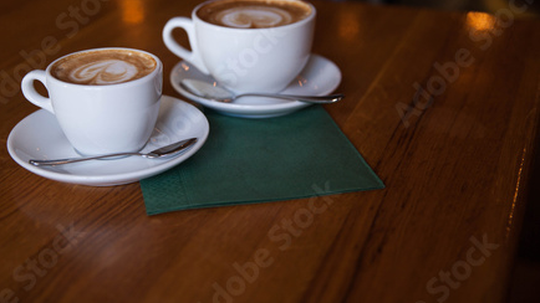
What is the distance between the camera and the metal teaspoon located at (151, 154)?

0.642 m.

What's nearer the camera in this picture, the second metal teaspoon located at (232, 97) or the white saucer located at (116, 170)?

The white saucer.

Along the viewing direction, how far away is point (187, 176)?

0.643 m.

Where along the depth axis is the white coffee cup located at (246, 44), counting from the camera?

0.718 m.

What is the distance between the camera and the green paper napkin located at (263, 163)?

0.661 m.

